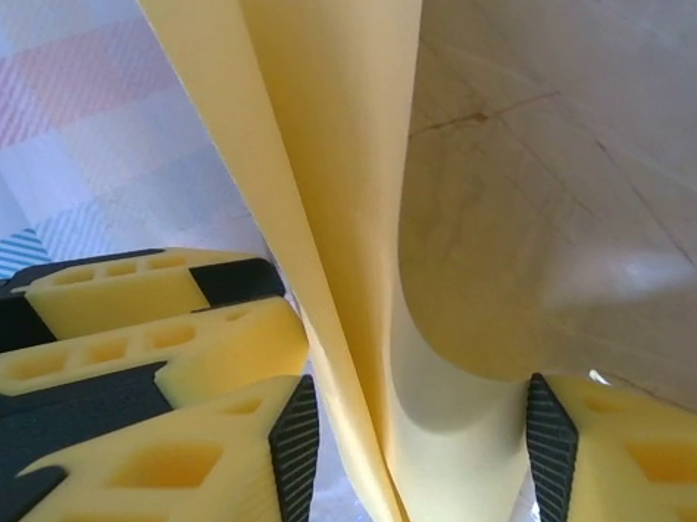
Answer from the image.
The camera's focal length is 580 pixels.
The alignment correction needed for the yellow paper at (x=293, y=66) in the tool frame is 2.4 cm left and 4.5 cm up.
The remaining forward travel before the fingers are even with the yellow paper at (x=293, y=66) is 3.9 cm.
